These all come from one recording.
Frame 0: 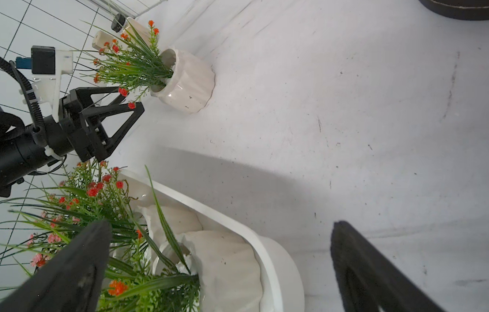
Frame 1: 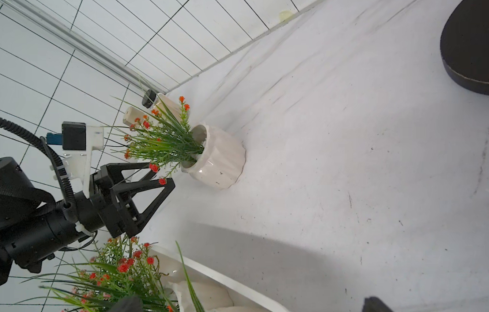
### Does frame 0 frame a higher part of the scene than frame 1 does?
no

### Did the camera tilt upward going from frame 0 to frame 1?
yes

